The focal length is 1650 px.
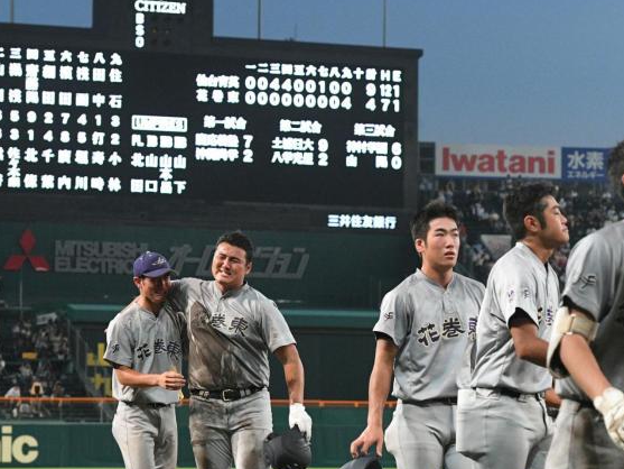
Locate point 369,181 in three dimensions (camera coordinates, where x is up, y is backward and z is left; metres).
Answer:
(1.28, -39.73, -1.38)

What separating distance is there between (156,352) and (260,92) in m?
27.4

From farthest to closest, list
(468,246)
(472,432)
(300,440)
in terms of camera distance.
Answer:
(468,246) → (300,440) → (472,432)

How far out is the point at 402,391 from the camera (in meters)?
9.29

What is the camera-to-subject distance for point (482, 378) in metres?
8.43

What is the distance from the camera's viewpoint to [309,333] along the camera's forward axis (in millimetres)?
40584

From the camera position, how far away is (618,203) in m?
49.3

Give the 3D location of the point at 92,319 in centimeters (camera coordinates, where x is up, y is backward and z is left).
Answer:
(-206, -4032, 535)

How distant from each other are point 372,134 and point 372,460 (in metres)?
30.1

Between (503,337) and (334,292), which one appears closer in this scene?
(503,337)

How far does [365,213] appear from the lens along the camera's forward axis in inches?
1578

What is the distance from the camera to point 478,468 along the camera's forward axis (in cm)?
831

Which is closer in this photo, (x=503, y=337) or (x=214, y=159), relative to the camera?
(x=503, y=337)

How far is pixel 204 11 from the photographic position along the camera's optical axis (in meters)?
38.8

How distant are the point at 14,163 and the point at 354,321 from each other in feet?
30.9

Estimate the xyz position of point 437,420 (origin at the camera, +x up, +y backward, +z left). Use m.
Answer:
(-1.04, -9.17, -0.70)

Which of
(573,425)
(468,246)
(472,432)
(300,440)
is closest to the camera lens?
(573,425)

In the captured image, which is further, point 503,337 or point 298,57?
point 298,57

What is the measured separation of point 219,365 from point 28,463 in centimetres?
1920

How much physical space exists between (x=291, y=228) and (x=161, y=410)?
28.0 m

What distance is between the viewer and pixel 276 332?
430 inches

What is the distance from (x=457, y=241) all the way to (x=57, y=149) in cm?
2851

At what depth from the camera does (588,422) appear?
19.7ft
